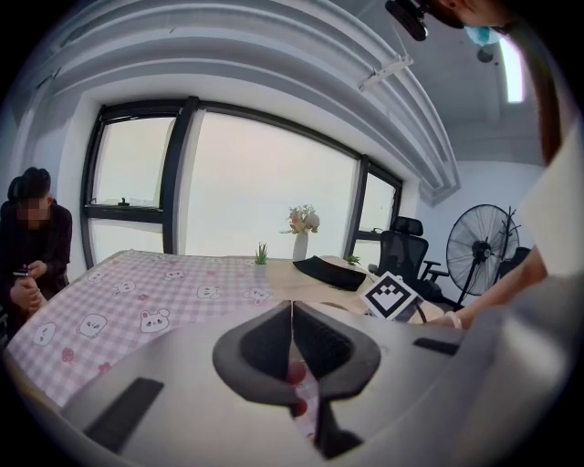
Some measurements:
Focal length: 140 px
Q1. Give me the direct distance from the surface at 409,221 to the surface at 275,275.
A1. 58.4 inches.

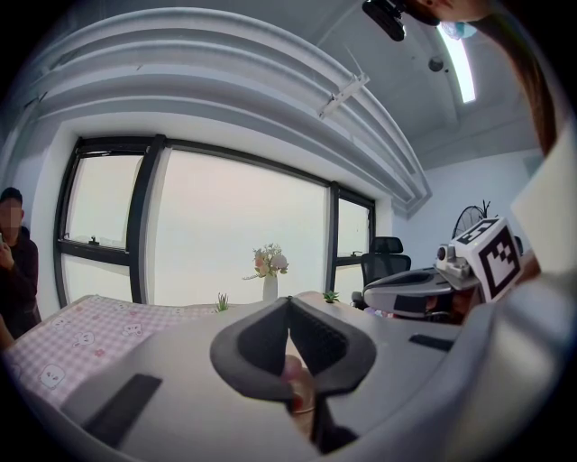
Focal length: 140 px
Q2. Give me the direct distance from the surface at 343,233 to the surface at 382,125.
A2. 46.0 inches.

